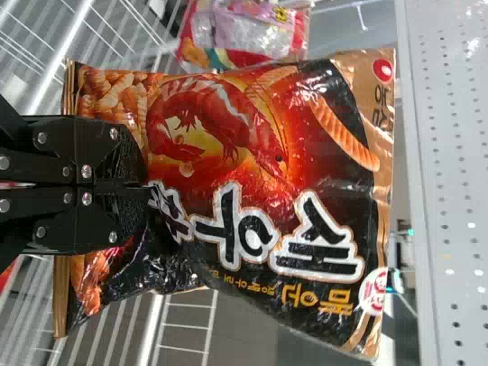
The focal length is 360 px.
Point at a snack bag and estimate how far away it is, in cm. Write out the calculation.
Position in the image: (230, 33)
Edge pixels: (182, 31), (307, 38)
Apparent span = √((307 − 182)² + (38 − 31)²) = 125 px
Physical span ≈ 20.8 cm
Distance from the camera = focal length × physical span ÷ apparent span = 360 × 20.8 ÷ 125 = 59.9 cm
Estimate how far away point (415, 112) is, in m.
0.447
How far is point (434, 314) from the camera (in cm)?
33.8
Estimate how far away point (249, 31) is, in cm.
57.8
